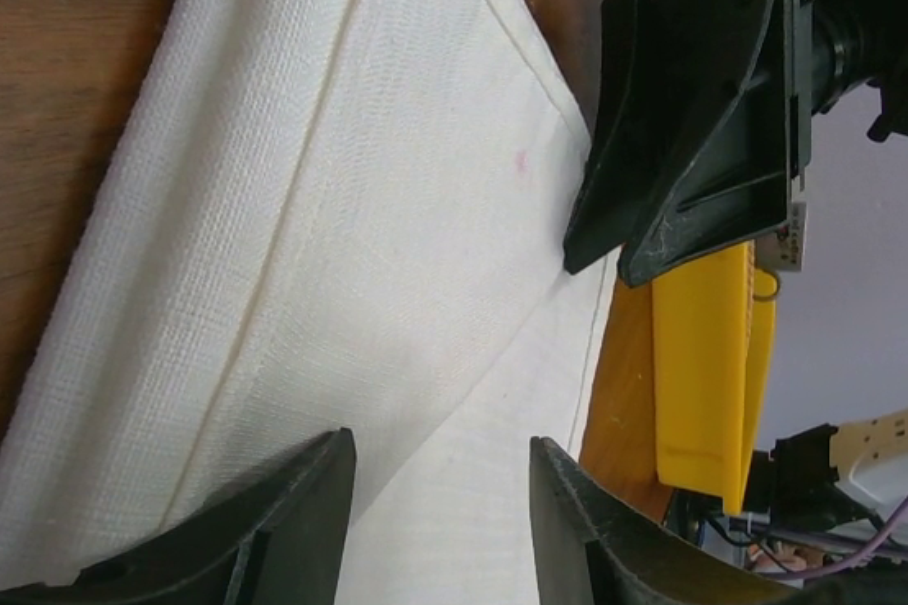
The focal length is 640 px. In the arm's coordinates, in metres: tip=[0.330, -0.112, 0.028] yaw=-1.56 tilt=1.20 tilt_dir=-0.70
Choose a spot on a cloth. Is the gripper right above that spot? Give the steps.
Cloth: pixel (318, 251)
Going straight down, the gripper lands at: (359, 437)
Offset right in the picture ≈ -0.019 m
Offset up in the picture ≈ 0.044 m
Picture right, in the arm's axes = (cos(yaw), sin(yaw)) = (cos(-1.56), sin(-1.56)) = (0.011, -1.000)
Picture up, in the arm's axes = (-sin(yaw), cos(yaw)) = (1.000, 0.011)
Move = offset right × picture right + offset up × picture up = -0.019 × (0.011, -1.000) + 0.044 × (1.000, 0.011) = (0.044, 0.019) m
Goal = tip + move = (0.330, -0.112) + (0.044, 0.019) = (0.374, -0.093) m
Distance to move = √(0.044² + 0.019²) = 0.048 m
Lined up (within 0.02 m)? 0.048 ≥ 0.02, so no
